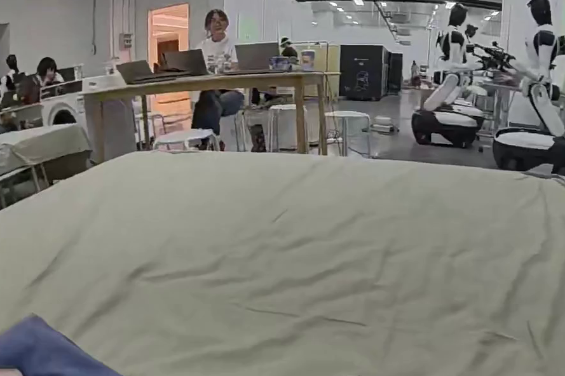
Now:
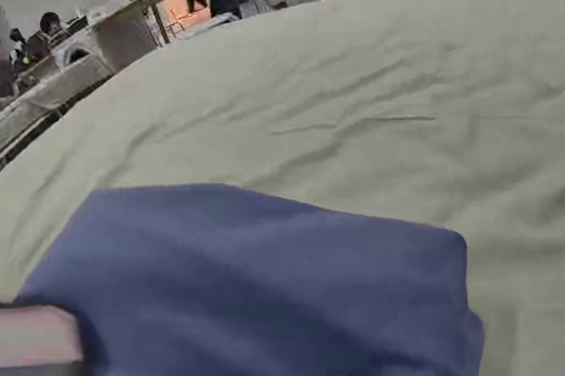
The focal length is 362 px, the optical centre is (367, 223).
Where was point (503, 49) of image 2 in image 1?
[429, 261]
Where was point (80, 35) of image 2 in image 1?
[71, 98]
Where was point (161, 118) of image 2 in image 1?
[151, 253]
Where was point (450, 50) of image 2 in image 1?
[388, 255]
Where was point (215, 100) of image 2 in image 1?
[199, 254]
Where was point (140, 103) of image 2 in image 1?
[128, 221]
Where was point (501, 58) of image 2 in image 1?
[425, 271]
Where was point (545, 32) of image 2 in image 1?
[468, 242]
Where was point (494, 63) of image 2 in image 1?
[418, 276]
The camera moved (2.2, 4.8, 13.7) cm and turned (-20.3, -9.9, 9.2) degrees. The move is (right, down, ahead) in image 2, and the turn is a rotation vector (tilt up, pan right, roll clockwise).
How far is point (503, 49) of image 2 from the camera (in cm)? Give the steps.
Match in image 1: (429, 261)
Lens distortion: too large to triangulate
Estimated depth ≈ 37.6 cm
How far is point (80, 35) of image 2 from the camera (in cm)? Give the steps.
Match in image 1: (71, 98)
Lens distortion: too large to triangulate
Estimated depth ≈ 180.1 cm
